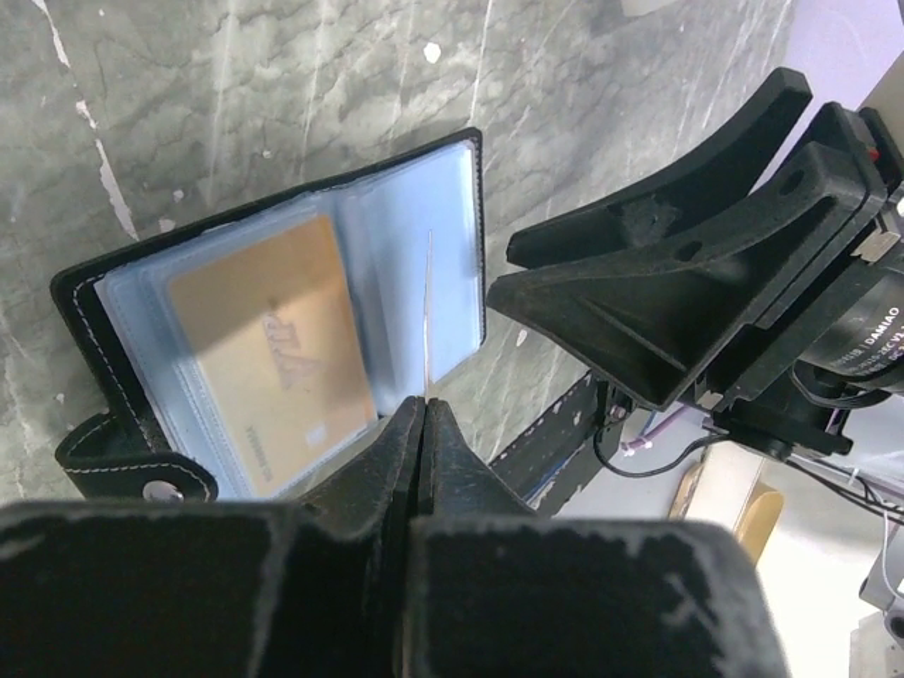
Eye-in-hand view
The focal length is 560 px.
| width (the orange-tan card at <264, 311>) | 5.3 centimeters |
| estimated depth of the orange-tan card at <264, 311> | 16.9 centimeters |
| point-to-point distance the orange-tan card at <264, 311>–the card holder at <161, 437> | 4.7 centimeters |
